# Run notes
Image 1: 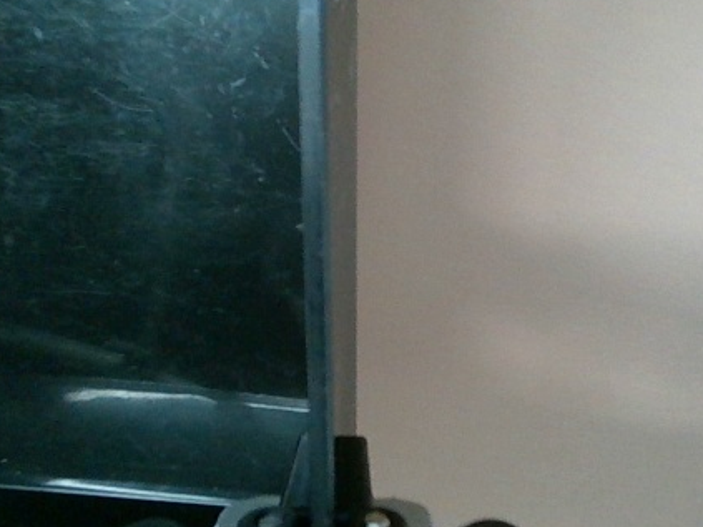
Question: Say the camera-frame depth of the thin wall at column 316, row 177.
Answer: 0.105 meters

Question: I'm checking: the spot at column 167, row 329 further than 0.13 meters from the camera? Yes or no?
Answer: yes

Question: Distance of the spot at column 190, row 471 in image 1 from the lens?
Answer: 0.227 meters

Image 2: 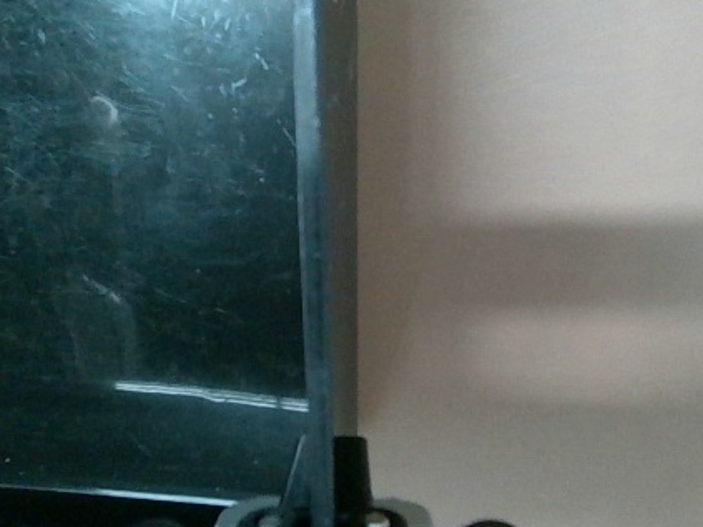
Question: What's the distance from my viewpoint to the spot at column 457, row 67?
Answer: 0.204 meters

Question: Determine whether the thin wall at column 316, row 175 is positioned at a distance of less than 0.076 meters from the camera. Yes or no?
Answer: no

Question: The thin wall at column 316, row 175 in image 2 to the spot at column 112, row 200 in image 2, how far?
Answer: 0.130 meters

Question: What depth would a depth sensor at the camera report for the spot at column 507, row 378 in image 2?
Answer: 0.222 meters

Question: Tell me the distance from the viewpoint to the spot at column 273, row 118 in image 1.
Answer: 0.194 meters

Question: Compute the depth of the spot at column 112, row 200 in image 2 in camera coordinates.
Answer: 0.212 meters

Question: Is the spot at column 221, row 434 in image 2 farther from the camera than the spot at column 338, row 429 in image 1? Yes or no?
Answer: yes

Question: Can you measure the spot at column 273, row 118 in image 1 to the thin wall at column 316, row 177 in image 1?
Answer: 0.096 meters

